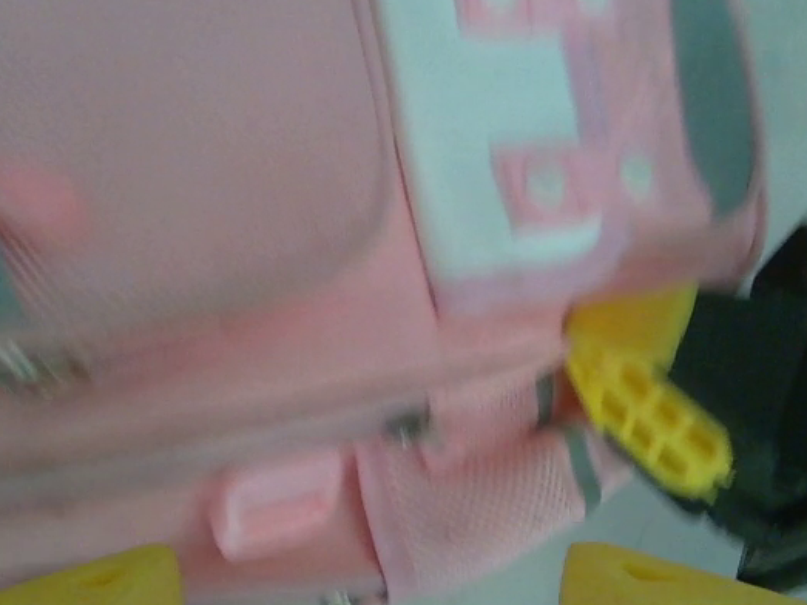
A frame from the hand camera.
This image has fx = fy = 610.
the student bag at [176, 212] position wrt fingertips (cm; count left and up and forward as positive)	4, 4, 7
